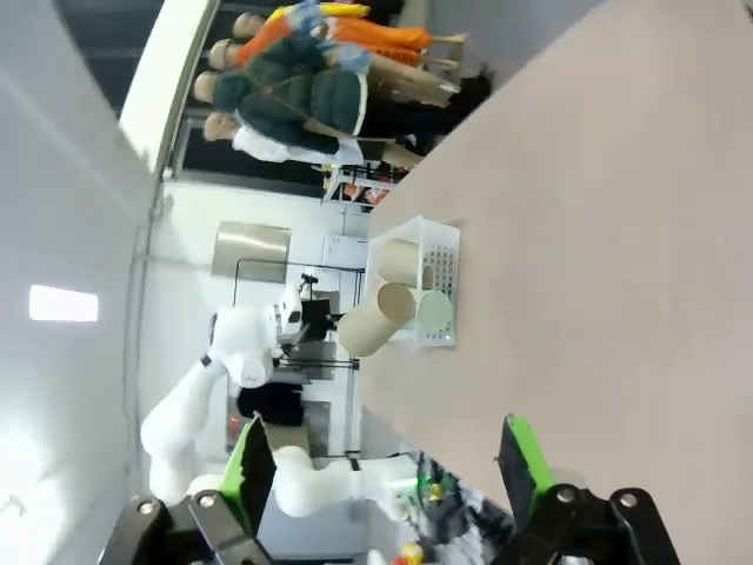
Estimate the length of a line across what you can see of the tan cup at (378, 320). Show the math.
Actual span ~ 6.6 cm
Opposite edges: (362, 302), (391, 335)
Span in pixels = sqrt((391 - 362)**2 + (335 - 302)**2) = 44 px
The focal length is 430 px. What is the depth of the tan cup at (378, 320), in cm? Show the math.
Depth = focal length * actual span / span in pixels = 430 * 6.6 / 44 = 64.5 cm
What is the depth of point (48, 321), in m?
2.198
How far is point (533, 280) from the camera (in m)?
0.482
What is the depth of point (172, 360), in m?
4.030
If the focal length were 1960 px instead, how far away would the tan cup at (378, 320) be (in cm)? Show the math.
Depth = focal length * actual span / span in pixels = 1960 * 6.6 / 44 = 294.0 cm
